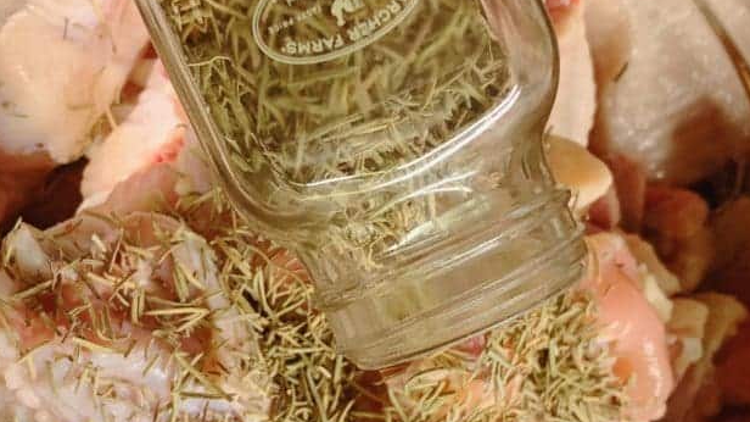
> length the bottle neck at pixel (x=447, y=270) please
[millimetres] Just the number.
43
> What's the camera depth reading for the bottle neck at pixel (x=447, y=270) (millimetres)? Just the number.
293
